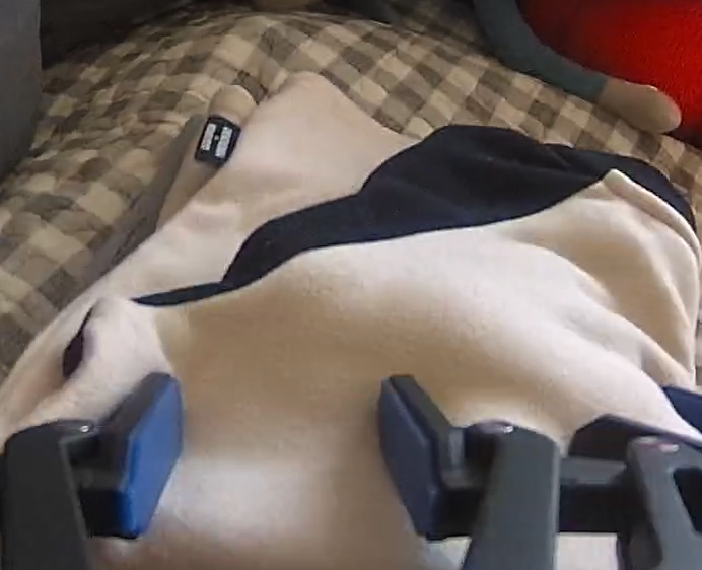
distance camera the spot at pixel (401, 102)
38.8 cm.

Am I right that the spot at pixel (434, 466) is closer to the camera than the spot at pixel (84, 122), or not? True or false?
True.

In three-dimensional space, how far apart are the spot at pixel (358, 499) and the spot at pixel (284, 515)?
1.3 cm.

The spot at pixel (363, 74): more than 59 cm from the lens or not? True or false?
False.

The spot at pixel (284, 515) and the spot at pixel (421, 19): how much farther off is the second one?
42.2 cm.

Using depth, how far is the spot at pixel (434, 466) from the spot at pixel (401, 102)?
31.0 cm.

